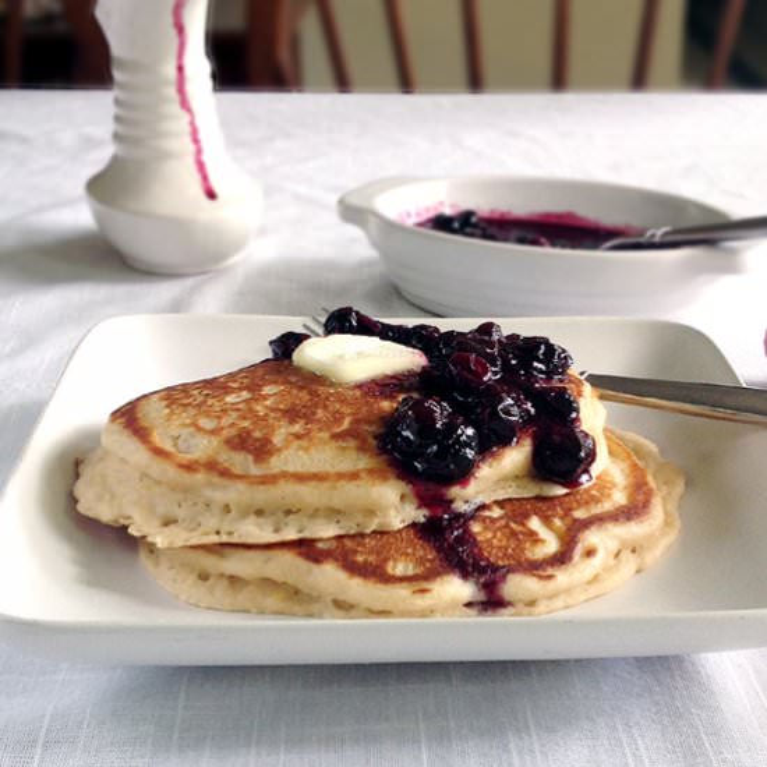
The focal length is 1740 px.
Question: What's the camera depth reading for the top pancake near (276, 460)?
[a] 0.399 m [b] 0.681 m [c] 1.163 m
Answer: a

Question: distance from camera to the stack of pancakes near (354, 515)?
[a] 0.120 m [b] 0.066 m [c] 0.394 m [d] 0.217 m
Answer: c

Question: How far is point (151, 137) from me, looking through this camera?
[a] 0.095 m [b] 0.175 m [c] 0.325 m [d] 0.600 m
Answer: d

Question: What depth does the camera see the bottom pancake near (451, 554) at?
[a] 0.389 m [b] 0.649 m
Answer: a

Question: How far does the camera sit from the pat of butter near (356, 357)?
[a] 0.436 m [b] 1.899 m [c] 0.910 m [d] 0.209 m
Answer: a

Question: camera to point (650, 555) distance pls
[a] 0.409 m [b] 0.842 m
Answer: a

Question: how far away is the bottom pancake near (451, 554) from point (650, 555)
[a] 0.482 m [b] 0.052 m [c] 0.109 m [d] 0.229 m
Answer: b

Question: what's the real distance the stack of pancakes near (354, 515) to the pat of butter near (356, 357)
[a] 0.028 m [b] 0.111 m [c] 0.056 m
Answer: c

